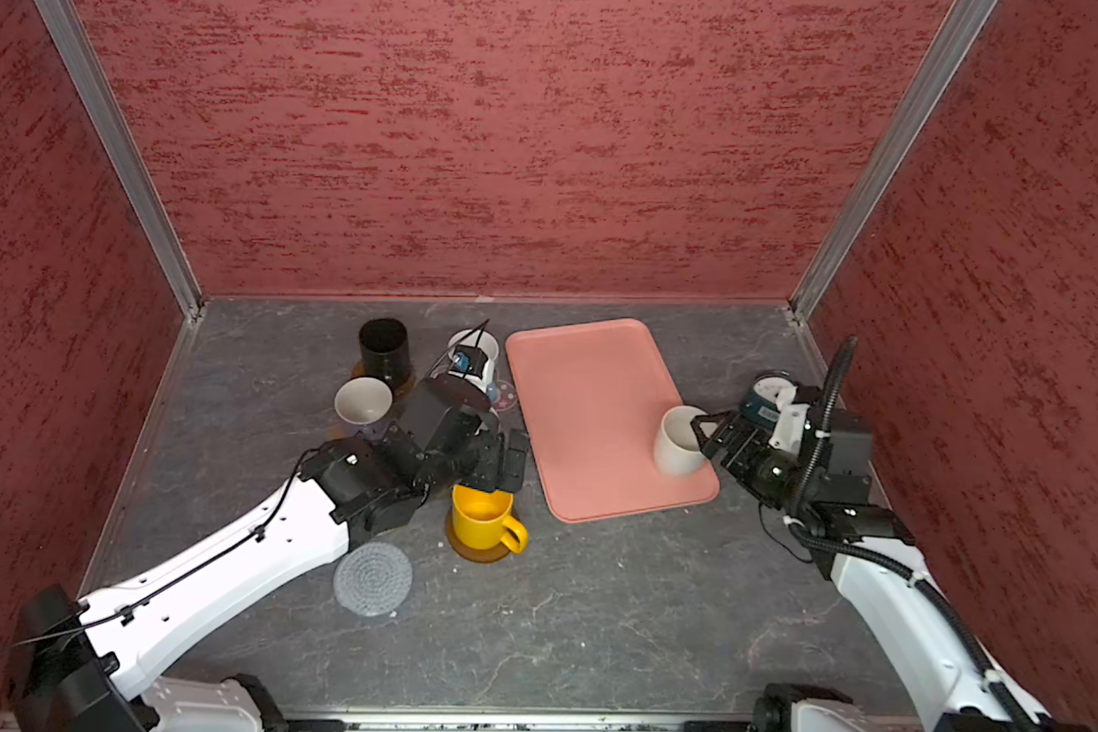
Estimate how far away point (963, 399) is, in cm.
87.3
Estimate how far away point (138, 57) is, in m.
0.910
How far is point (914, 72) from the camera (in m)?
0.918
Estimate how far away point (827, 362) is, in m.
1.211
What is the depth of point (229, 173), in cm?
105.3
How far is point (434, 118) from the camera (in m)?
0.972
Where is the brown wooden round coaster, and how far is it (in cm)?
(480, 555), 91.1 cm
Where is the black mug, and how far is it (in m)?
(384, 342), 1.040 m
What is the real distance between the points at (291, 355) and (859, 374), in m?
0.994
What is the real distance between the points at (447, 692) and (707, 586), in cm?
38.7
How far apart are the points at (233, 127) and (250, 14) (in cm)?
18.4
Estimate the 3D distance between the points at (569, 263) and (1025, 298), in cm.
65.2
